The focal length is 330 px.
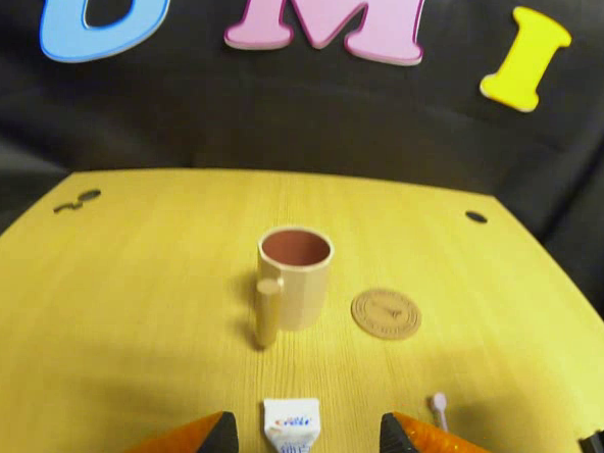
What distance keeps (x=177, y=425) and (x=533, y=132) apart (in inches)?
34.62

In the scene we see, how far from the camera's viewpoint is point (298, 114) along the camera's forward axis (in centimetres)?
60.3

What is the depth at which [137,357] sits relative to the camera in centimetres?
28.8

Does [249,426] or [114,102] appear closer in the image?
[249,426]

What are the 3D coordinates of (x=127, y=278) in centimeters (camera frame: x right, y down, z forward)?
(-23.8, 7.0, 39.3)

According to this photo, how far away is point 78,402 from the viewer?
22.5 cm

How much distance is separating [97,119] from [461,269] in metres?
0.767

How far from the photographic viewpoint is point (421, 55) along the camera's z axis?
505mm

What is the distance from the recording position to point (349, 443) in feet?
0.739

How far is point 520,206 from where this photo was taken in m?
0.736

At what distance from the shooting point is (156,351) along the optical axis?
0.299m

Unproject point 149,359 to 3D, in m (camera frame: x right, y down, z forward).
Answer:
(-0.163, 0.151, 0.288)

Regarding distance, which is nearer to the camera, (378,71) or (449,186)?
(378,71)

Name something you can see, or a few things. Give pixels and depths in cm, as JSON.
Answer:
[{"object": "desktop", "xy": [76, 339], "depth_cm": 29.4}]

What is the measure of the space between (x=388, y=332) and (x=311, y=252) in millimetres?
140

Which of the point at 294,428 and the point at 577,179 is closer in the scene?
the point at 294,428

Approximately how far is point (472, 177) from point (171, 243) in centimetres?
66.6

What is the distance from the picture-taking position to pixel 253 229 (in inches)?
20.35
